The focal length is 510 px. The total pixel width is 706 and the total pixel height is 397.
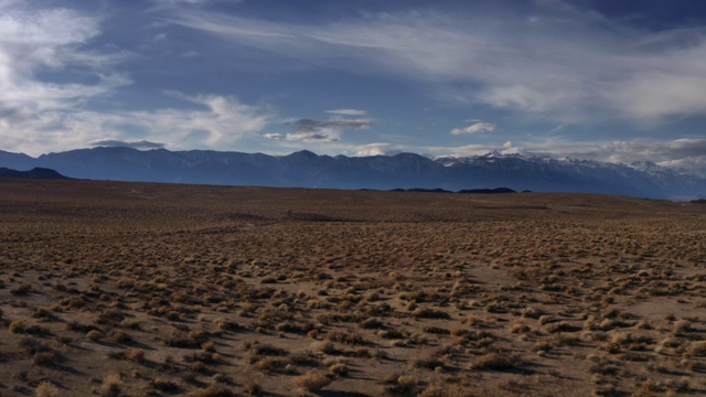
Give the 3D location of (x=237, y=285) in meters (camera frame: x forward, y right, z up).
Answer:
(22.55, -5.12, -3.85)

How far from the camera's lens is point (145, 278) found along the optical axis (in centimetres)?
2322

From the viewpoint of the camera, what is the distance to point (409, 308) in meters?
17.8

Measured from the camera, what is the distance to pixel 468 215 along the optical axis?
7712 centimetres

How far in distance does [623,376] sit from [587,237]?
3020 cm

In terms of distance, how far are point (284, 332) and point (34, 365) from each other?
6166 millimetres

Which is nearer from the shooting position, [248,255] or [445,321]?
[445,321]

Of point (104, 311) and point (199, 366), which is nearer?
point (199, 366)

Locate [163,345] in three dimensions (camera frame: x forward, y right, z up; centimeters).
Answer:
(1269, -473, -368)

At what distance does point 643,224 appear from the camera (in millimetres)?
56125

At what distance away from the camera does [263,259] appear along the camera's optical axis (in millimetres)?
31141

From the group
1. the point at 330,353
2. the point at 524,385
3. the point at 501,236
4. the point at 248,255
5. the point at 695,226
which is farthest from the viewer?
the point at 695,226

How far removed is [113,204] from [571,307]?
244 feet

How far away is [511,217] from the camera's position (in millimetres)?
76625

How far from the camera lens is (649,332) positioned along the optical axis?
14016 millimetres

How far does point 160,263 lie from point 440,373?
2186cm

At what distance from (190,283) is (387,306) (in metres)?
9.40

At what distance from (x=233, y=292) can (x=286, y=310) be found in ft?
14.6

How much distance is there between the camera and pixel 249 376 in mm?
10633

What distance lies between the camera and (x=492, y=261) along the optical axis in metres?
27.3

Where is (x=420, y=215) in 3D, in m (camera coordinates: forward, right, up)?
(75.75, 10.13, -2.55)

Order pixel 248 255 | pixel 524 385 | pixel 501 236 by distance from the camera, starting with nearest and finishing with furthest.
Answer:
pixel 524 385
pixel 248 255
pixel 501 236

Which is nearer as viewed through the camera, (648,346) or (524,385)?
(524,385)
